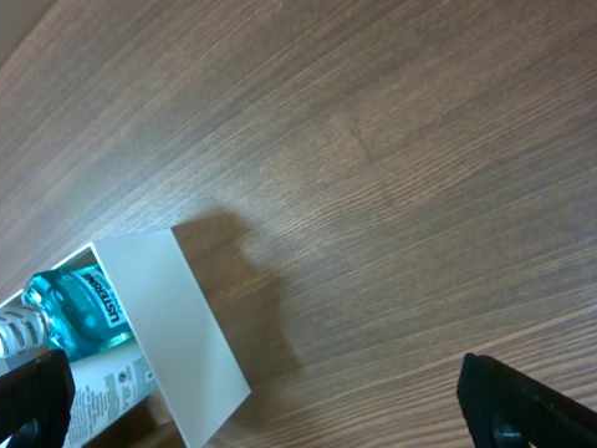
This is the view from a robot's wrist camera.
How much larger is the depth of point 255,225 than that of point 81,306? Reply in plain English.
The depth of point 255,225 exceeds that of point 81,306 by 0.072 m.
I'm trying to tell which is farther from the camera, point 234,421 or point 365,80. Reply in plain English.
In terms of distance to the camera, between point 234,421 and point 365,80 the larger belongs to point 234,421.
Which is nearer to the camera, would you say: point 363,271 or point 13,122? Reply in plain English.
Between point 363,271 and point 13,122, the one closer to the camera is point 363,271.
depth of point 128,26
Reply in plain English.
Along the camera's viewing axis, point 128,26 is 0.403 m out.
